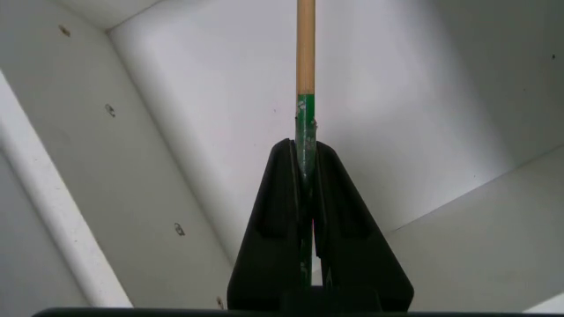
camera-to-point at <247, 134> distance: 26.6 centimetres
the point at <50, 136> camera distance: 14.5 centimetres
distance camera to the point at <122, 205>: 16.7 centimetres
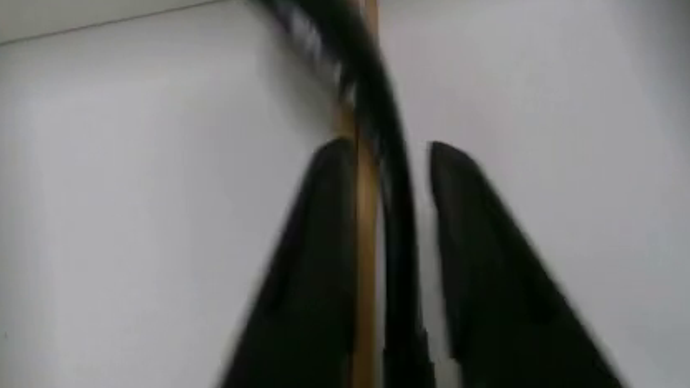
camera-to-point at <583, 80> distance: 19.5 centimetres
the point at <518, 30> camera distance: 19.9 centimetres
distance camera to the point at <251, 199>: 17.6 centimetres
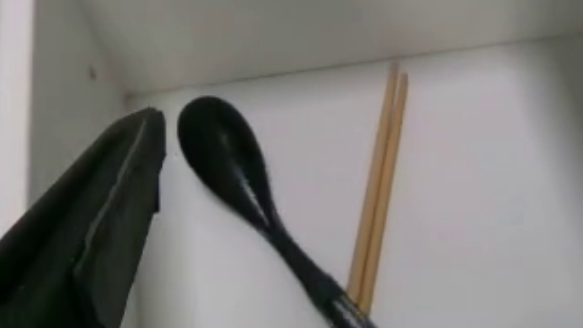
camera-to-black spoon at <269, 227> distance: 32.2 centimetres
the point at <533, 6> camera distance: 34.4 centimetres
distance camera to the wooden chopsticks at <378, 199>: 33.3 centimetres
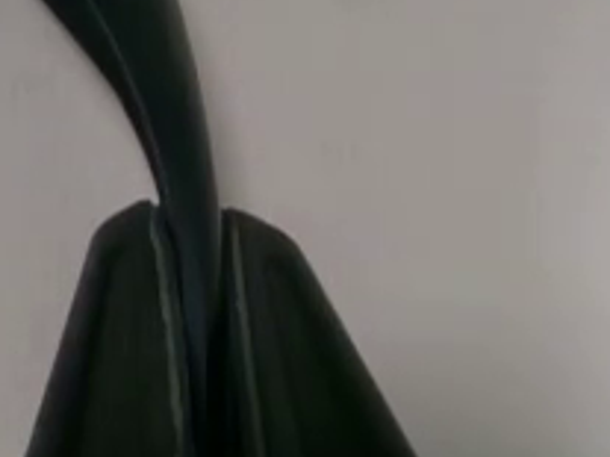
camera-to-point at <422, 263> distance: 15.3 centimetres
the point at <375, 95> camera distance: 15.5 centimetres
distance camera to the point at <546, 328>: 15.8 centimetres
